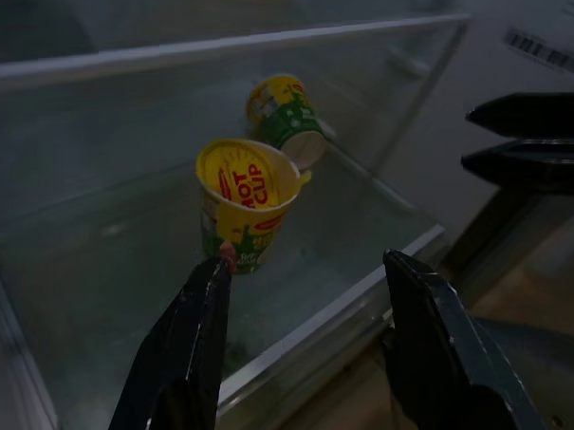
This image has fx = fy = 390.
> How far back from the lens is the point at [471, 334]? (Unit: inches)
2.8 inches.
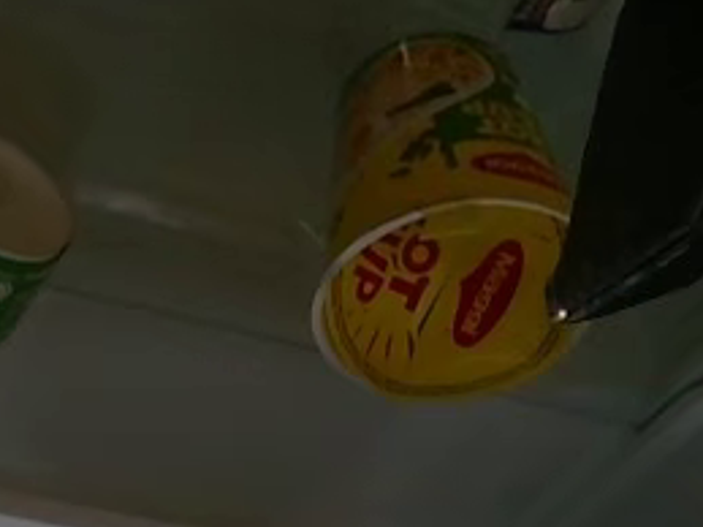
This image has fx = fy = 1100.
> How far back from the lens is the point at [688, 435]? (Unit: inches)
20.9 inches.
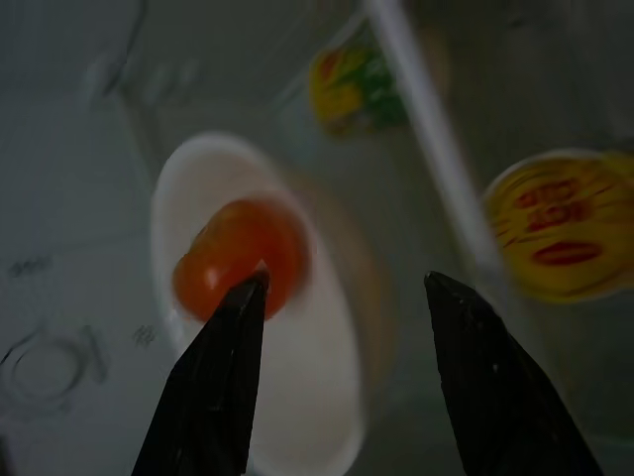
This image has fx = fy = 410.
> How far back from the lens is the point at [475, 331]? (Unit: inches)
3.1 inches.
